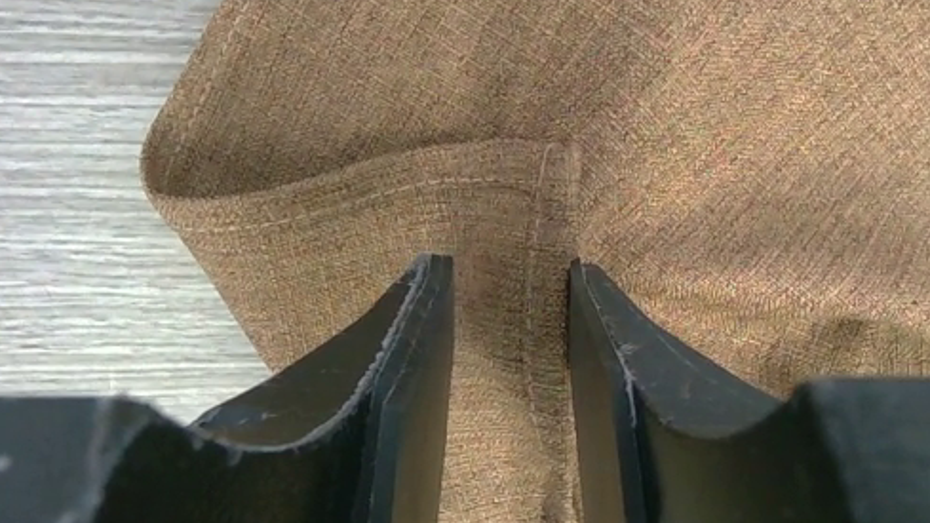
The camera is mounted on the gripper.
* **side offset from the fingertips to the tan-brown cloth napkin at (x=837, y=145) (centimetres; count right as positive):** +8.1
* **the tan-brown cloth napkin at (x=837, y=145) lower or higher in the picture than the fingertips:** higher
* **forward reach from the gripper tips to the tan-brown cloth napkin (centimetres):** 4.4
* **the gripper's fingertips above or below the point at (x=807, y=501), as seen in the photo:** above
